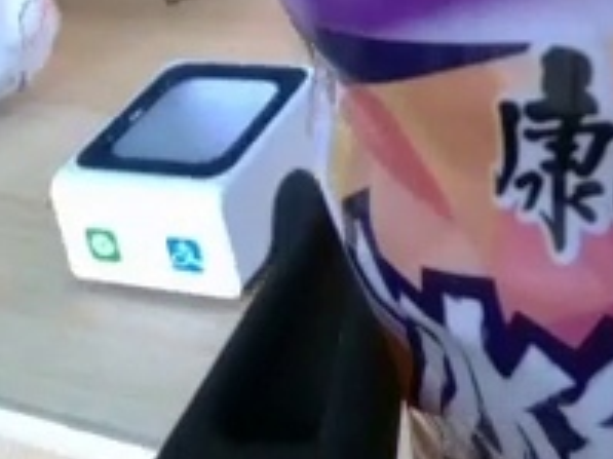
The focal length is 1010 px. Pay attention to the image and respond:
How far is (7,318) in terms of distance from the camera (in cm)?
51.9

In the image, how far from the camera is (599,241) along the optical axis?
6.6cm

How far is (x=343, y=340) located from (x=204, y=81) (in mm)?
439

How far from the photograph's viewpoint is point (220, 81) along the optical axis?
20.36 inches

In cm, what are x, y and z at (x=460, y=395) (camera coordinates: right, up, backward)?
(1.3, -1.4, -8.3)

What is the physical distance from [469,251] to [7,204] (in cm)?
57.7

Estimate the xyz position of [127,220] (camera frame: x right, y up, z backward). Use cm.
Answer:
(-7.7, 0.5, -48.1)

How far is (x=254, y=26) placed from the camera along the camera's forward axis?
0.77 metres

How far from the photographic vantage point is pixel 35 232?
1.922 ft

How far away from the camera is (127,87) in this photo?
729 millimetres

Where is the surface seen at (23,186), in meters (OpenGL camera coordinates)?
(-0.159, 0.026, -0.637)

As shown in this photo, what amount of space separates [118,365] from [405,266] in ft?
1.31

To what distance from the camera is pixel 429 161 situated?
0.07m

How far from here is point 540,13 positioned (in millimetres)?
59

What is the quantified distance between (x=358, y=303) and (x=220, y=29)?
2.319 feet

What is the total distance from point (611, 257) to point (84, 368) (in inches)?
16.70

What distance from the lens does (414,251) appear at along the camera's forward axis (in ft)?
0.25
